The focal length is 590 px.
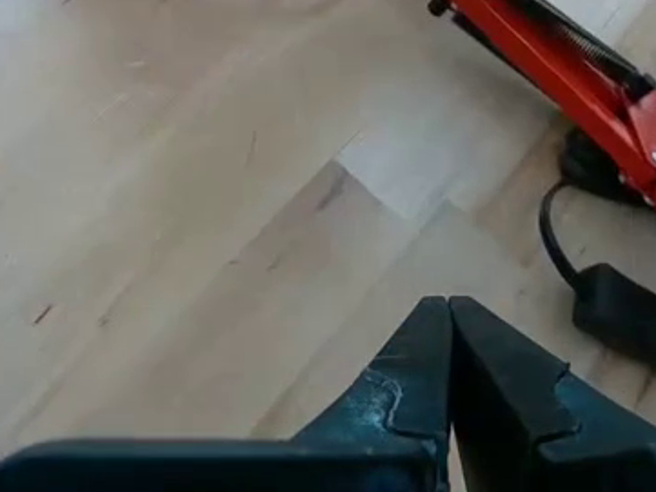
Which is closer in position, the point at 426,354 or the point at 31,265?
the point at 426,354

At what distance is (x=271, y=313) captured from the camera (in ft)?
0.690

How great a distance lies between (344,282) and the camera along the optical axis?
0.714 feet

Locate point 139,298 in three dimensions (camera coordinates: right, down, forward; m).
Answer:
(-0.061, 0.017, 0.203)

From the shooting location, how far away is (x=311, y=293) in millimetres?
215

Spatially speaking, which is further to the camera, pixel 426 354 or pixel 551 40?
pixel 551 40

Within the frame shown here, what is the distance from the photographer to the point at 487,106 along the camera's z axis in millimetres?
250

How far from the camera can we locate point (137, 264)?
20.5 centimetres

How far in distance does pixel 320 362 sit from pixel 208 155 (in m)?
0.085

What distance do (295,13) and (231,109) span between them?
0.171ft

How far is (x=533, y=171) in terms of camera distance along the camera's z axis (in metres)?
0.246

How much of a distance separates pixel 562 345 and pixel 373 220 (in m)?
0.092

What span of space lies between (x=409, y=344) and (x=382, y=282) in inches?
5.44

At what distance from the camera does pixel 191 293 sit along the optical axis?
20.6cm

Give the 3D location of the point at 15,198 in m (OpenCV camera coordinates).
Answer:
(-0.100, -0.016, 0.203)

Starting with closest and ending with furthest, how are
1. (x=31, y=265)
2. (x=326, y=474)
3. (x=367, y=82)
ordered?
(x=326, y=474), (x=31, y=265), (x=367, y=82)

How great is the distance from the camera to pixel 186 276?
207 mm

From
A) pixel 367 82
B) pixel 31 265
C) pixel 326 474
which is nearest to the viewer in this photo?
pixel 326 474

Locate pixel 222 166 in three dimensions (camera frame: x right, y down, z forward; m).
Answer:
(-0.038, -0.029, 0.219)

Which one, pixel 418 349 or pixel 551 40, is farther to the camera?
pixel 551 40

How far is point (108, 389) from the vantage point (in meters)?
0.195

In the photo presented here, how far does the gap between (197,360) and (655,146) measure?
19.1 cm

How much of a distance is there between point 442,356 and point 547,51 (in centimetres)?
17.7
